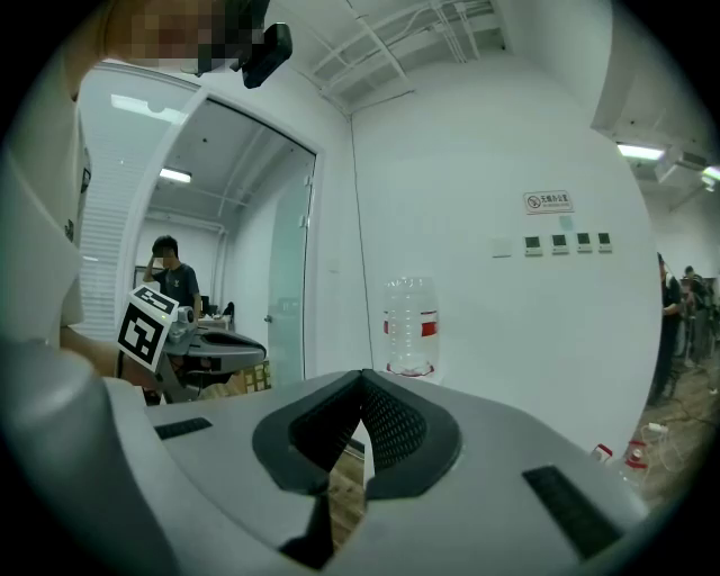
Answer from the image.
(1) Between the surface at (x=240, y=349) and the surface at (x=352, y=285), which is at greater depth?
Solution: The farther one is the surface at (x=352, y=285).
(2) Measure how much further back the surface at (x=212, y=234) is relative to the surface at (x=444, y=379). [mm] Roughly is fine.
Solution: Approximately 2323 millimeters.
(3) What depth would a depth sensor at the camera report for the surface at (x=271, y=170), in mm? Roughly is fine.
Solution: Around 2341 millimeters.
